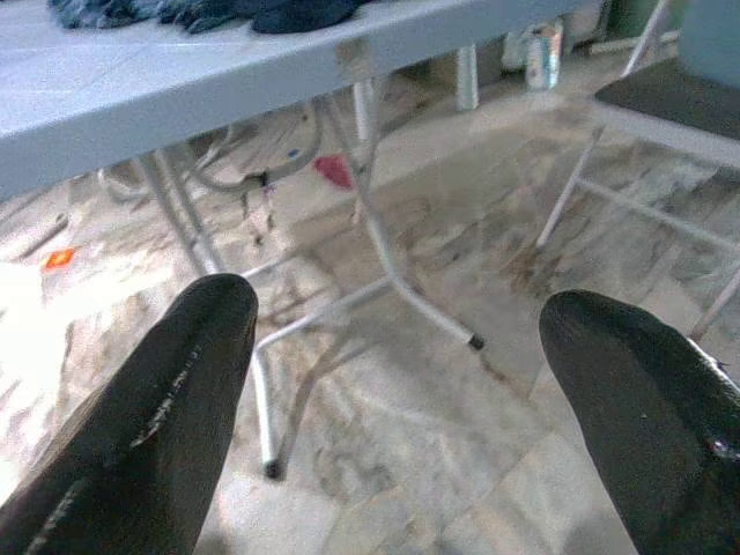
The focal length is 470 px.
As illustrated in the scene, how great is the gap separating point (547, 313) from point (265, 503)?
2.889ft

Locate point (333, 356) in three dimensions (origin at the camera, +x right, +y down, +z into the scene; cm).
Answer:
(-8.3, 18.1, 105.5)

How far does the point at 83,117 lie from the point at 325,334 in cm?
82.0

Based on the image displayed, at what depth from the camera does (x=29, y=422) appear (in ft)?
3.440

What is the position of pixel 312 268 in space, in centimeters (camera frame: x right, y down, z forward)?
(-15.7, -1.9, 127.6)

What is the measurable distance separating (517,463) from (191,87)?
79.8 centimetres

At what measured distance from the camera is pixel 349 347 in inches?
42.04

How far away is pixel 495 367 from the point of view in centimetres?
98.0

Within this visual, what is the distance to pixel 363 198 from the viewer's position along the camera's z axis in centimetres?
95.4

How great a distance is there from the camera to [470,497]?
81.9 centimetres

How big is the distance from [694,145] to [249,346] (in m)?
0.970

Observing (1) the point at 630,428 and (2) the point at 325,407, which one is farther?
(2) the point at 325,407

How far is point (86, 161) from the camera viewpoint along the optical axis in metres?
0.349

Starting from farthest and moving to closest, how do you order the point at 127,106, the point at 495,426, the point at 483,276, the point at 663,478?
the point at 483,276 → the point at 495,426 → the point at 127,106 → the point at 663,478

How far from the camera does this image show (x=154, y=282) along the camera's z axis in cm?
133.2

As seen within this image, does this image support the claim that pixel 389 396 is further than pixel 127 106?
Yes

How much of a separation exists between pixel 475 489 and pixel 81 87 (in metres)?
0.811

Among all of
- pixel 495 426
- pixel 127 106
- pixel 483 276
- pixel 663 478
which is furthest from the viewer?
pixel 483 276

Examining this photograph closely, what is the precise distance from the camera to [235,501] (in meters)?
0.856

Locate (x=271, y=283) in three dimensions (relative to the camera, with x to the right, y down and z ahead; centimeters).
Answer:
(-26.6, 2.1, 126.0)

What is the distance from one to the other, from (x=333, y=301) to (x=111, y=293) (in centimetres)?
66.1

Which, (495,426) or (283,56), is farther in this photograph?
(495,426)

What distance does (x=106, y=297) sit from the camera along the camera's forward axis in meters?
1.319
